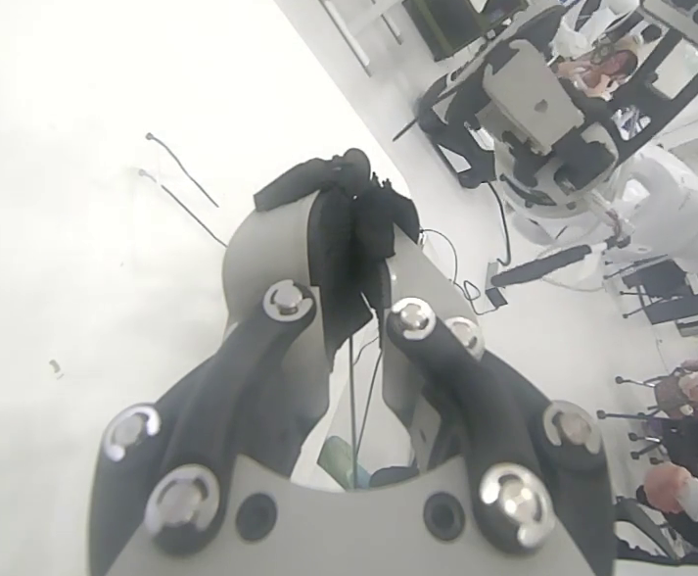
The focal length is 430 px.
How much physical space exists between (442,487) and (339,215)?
0.07 metres

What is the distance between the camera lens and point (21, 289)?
0.908 feet

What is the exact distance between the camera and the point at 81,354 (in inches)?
11.62

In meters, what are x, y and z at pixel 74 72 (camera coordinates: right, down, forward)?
(-0.221, -0.176, 0.330)

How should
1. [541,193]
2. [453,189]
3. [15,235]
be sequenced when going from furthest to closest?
[453,189], [15,235], [541,193]

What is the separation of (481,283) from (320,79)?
6.695 feet

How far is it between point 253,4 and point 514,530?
0.64 meters

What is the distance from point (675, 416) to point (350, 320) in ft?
14.00

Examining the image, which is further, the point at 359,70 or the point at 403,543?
the point at 359,70

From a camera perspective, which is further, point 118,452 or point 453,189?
point 453,189

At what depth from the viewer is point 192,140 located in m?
0.40

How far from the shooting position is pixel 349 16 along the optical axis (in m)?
2.26

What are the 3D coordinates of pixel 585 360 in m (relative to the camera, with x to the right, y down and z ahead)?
(1.835, 0.512, 3.485)

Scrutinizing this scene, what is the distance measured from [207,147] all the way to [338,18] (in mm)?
2158

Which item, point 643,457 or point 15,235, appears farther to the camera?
point 643,457

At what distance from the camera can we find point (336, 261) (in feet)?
0.40

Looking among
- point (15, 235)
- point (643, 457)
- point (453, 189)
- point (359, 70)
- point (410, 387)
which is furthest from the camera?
point (643, 457)

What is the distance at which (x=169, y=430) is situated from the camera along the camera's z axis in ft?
0.25

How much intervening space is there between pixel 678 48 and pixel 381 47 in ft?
8.67

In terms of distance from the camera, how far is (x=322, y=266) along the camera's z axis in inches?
4.40

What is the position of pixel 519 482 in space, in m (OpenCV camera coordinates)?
(0.024, 0.026, 0.066)

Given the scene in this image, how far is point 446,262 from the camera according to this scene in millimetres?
2278

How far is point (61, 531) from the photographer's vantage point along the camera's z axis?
0.889 feet
